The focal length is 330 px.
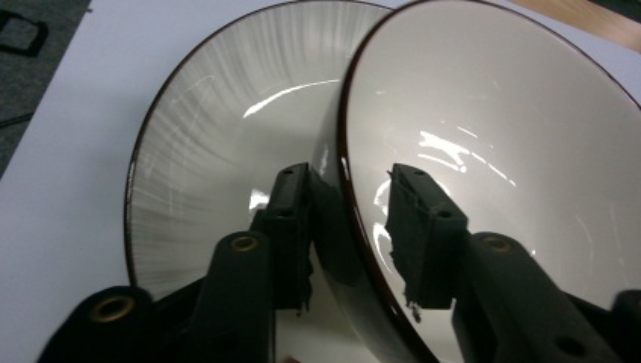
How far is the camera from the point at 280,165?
0.130 meters

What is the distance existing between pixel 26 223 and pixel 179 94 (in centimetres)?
6.3

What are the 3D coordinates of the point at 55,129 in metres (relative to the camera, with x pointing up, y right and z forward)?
(0.018, -0.094, 0.115)

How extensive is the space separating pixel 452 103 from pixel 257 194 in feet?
0.300

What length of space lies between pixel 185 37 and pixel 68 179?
0.078 meters

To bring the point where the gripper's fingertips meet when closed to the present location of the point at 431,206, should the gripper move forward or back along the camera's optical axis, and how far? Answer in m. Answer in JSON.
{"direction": "back", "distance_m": 0.040}

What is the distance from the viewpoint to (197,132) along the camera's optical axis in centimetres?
11.2

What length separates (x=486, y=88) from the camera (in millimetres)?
139

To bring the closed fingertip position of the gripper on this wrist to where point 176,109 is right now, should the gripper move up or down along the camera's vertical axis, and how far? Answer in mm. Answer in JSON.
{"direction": "up", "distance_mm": 29}

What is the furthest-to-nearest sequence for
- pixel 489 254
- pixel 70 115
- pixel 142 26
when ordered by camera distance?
1. pixel 142 26
2. pixel 70 115
3. pixel 489 254

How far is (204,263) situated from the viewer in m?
0.103

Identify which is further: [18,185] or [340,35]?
[340,35]

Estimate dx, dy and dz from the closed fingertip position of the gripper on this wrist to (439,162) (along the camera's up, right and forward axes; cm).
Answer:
(1.5, 4.6, 4.1)

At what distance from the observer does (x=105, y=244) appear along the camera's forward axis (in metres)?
0.107

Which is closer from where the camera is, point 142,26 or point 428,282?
point 428,282

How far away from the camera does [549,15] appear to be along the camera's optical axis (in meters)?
0.303

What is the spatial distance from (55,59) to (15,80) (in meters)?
0.091

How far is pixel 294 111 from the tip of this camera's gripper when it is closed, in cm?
4.9

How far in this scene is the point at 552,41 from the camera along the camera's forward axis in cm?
12.8

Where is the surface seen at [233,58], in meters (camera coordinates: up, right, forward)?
(0.045, -0.031, 0.120)

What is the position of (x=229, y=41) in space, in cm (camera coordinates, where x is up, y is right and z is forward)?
(5.0, -3.2, 11.7)

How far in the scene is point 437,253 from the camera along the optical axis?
71 mm

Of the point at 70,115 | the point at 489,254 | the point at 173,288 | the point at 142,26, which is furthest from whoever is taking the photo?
the point at 142,26

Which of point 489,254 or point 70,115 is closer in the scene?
point 489,254

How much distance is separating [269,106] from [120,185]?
6.2 cm

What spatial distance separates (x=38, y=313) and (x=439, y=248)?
11.3cm

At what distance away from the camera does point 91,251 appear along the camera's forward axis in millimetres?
105
